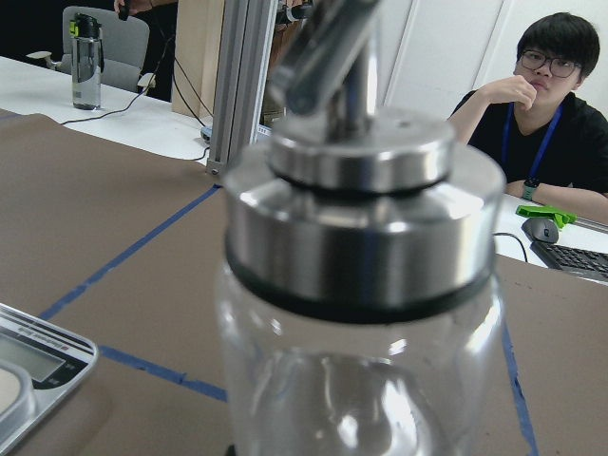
distance camera pixel x=195, y=241
Answer: 50.4 centimetres.
Depth of pixel x=68, y=268 from the viewer?
Answer: 41.5 centimetres.
distance from camera to pixel x=496, y=331?
Answer: 45.2 centimetres.
When you look at this photo, can you tell me which of the two, pixel x=575, y=382 or pixel x=477, y=416, is positioned farther away from the camera that took it?
Answer: Pixel x=575, y=382.
What is the depth value of pixel x=180, y=21?
Answer: 125.0 centimetres.
How far is pixel x=69, y=366 from pixel x=575, y=382?
Answer: 43.7 centimetres.
Estimate the camera's range to pixel x=69, y=366.
Answer: 29.0 centimetres.
